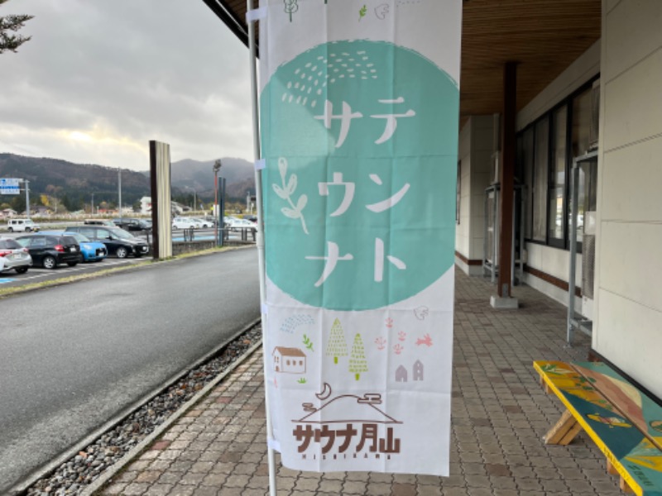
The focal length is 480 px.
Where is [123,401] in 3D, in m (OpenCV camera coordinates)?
(-2.03, 1.51, 4.70)

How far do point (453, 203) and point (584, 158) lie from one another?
3899 millimetres

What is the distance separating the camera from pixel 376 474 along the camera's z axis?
3.09 meters

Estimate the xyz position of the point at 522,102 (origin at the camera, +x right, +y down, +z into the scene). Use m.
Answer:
(4.17, -3.18, 10.41)

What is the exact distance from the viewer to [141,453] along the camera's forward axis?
3428mm

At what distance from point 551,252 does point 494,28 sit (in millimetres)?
4280

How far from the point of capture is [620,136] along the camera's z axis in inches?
155

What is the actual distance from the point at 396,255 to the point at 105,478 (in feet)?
8.16

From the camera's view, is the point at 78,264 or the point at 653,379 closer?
the point at 653,379

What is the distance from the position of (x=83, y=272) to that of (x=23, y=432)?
1406 centimetres

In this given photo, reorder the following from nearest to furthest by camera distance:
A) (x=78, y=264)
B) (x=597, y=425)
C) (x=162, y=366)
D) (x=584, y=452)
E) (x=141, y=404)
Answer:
(x=597, y=425), (x=584, y=452), (x=141, y=404), (x=162, y=366), (x=78, y=264)

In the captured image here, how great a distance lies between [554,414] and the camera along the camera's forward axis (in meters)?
3.87

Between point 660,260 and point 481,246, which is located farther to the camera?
point 481,246

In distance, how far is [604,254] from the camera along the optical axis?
4258 millimetres

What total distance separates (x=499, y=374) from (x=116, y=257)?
2170 centimetres

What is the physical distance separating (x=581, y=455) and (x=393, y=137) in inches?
103

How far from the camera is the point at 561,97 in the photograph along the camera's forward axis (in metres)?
8.12

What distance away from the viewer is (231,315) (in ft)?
28.4

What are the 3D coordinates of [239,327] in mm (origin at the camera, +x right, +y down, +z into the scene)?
(-1478, 1290, 7734)

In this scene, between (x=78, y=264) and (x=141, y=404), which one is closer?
(x=141, y=404)

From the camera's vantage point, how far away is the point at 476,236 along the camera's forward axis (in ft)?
41.0

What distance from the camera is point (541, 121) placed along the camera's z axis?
381 inches

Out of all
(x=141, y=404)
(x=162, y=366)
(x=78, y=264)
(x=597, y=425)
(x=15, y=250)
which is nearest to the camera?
(x=597, y=425)
